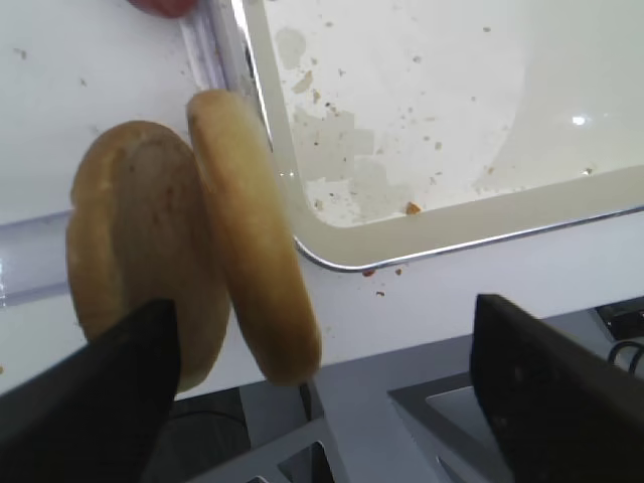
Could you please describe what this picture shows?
Dark gripper fingers are positioned around golden-brown, bread-like pieces beside a cream tray with crumbs and stains on a white surface.
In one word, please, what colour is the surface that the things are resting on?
White
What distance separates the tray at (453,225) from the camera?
8 inches
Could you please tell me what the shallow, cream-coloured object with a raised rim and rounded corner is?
It is a tray.
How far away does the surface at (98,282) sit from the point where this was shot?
5 inches
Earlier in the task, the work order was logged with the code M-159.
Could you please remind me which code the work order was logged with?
The work order was logged with the code M-159.
